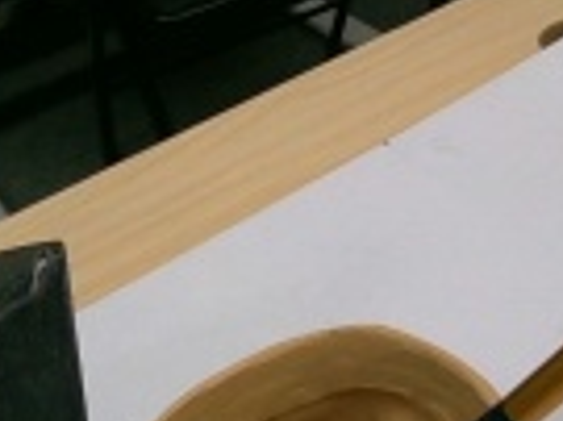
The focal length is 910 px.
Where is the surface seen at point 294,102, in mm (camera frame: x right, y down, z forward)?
(8, -52, 449)

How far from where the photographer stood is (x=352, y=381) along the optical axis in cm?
19.3

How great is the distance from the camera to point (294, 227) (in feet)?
1.117

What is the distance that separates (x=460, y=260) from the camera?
31.1cm

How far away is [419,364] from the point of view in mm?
182

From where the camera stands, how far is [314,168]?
40.1 centimetres

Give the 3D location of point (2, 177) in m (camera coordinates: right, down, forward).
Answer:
(-0.463, -0.052, 1.633)

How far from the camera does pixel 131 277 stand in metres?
0.365

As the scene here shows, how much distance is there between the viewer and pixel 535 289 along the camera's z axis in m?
0.292

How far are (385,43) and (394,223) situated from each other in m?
0.175

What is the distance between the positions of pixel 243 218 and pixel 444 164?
86 millimetres

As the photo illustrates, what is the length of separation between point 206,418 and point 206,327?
12.3cm

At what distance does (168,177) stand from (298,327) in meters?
0.138

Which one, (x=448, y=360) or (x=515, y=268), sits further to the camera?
(x=515, y=268)

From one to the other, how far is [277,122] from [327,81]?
0.041 m

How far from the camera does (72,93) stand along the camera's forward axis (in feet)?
5.962

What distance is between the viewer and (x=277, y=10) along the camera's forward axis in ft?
3.658

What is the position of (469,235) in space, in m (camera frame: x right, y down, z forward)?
(0.068, 0.009, 0.320)

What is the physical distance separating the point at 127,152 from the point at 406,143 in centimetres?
126.2
